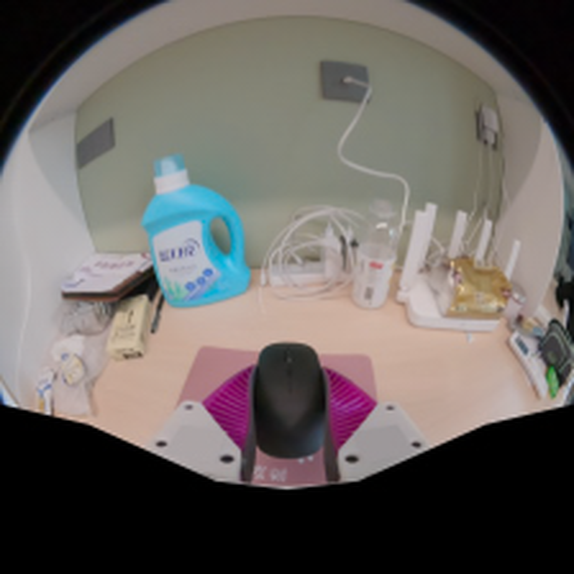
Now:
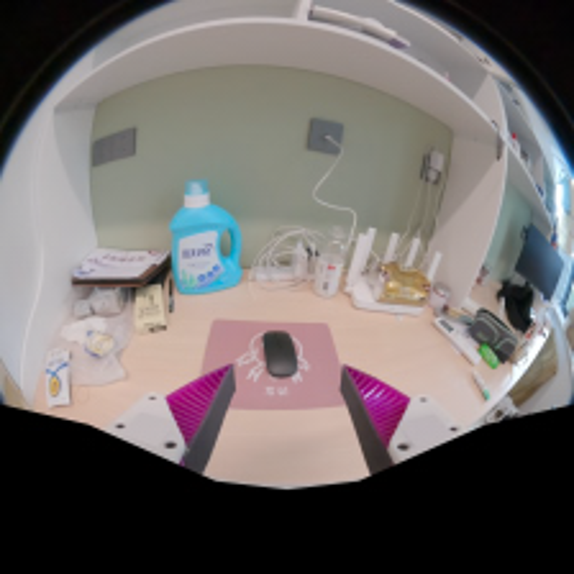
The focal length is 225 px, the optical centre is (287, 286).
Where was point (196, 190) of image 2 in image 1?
[168, 169]
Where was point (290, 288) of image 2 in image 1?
[319, 295]
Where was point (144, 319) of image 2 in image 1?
[116, 343]
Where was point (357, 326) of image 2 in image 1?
[414, 357]
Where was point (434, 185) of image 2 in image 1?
[494, 150]
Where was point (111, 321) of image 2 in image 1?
[89, 342]
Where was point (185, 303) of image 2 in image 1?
[174, 320]
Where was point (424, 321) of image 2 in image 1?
[497, 340]
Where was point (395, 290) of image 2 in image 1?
[468, 298]
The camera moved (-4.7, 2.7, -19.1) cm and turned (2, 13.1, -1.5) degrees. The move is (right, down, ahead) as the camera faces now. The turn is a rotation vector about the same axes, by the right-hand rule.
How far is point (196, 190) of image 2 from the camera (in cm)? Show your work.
Match in image 1: (168, 169)
Lens distortion: too large to triangulate
Depth ≈ 42.2 cm
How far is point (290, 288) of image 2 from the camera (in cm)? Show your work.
Match in image 1: (319, 295)
Lens distortion: small
Without the rotation = (319, 295) rotated by (-2, -13.1, 1.5) degrees = (267, 303)
Shift in x = 267 − 290 = -23 px
Pixels from centre = 267 − 287 = -20 px
Depth = (focal length × move right − pixels from centre × move ahead) ÷ shift = (225 × (-4.7) − (-20) × (-19.1)) ÷ (-23) = (-1057.5 − 382) ÷ (-23) = -1439.5 ÷ (-23) = 62.6 cm
